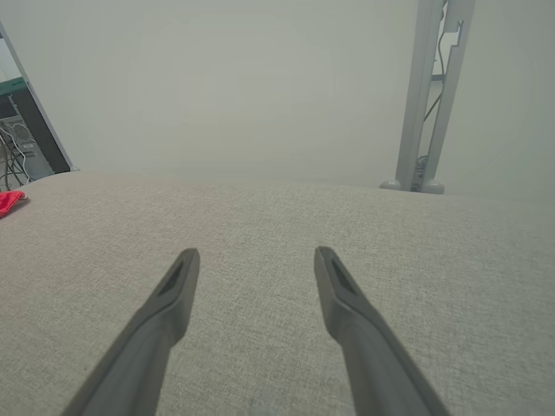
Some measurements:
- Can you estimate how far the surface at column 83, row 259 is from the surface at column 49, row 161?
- about 144.9 centimeters
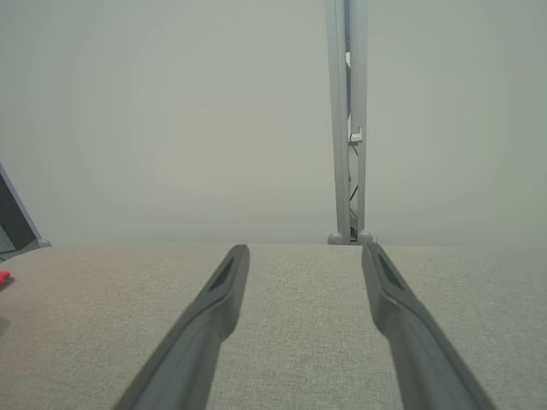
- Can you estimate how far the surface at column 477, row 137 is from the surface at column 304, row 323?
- about 54.8 centimeters
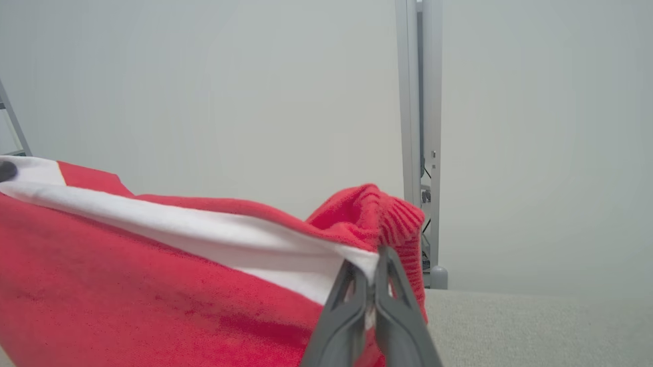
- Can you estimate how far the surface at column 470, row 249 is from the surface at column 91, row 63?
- about 92.2 centimeters
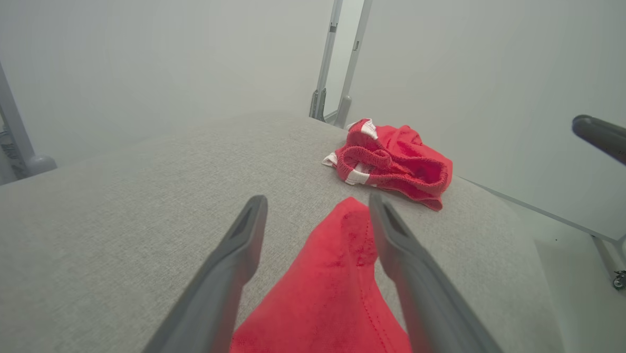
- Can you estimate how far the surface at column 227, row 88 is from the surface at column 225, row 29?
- about 15.2 centimeters
